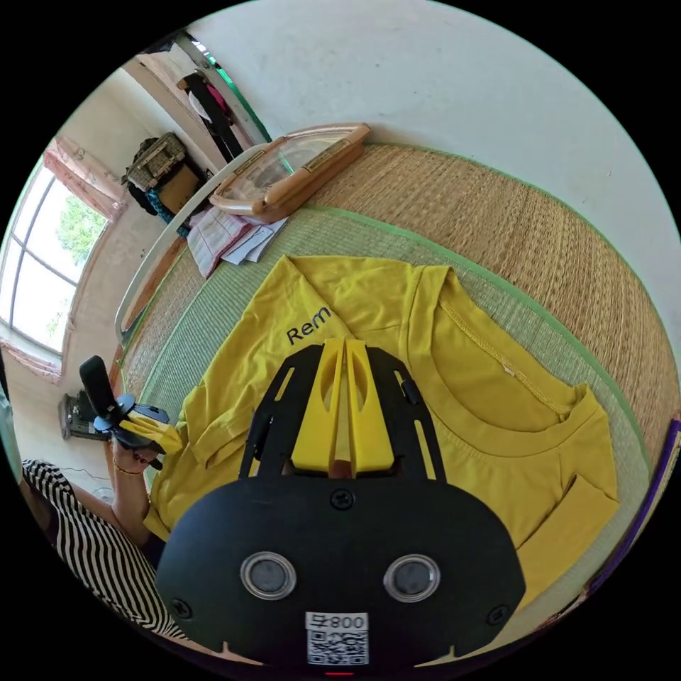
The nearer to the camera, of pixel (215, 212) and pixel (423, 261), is pixel (423, 261).
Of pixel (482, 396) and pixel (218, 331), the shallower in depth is pixel (482, 396).
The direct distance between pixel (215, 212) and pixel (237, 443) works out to 29 inches.
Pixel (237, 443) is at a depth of 11 inches.
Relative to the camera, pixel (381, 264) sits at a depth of 11 inches.
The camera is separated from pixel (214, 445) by 11 inches.
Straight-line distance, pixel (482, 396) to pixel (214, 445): 16 inches.
